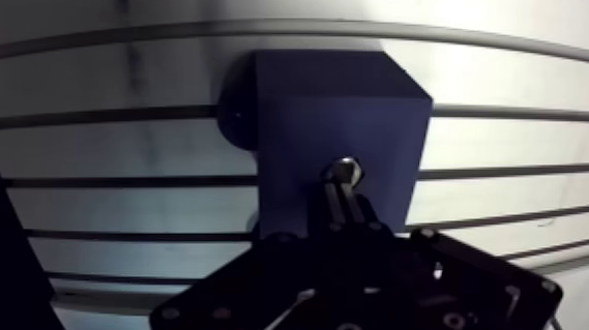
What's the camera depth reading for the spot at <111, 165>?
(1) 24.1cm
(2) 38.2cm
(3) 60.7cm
1
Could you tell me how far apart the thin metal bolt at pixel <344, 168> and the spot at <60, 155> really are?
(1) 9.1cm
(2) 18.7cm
2
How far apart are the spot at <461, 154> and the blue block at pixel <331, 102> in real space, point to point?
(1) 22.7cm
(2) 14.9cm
2
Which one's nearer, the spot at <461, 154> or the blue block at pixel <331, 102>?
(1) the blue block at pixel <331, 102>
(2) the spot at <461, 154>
1
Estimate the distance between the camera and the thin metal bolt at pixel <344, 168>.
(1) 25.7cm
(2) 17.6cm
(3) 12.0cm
2
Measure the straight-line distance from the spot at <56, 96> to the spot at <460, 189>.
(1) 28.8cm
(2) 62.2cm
1
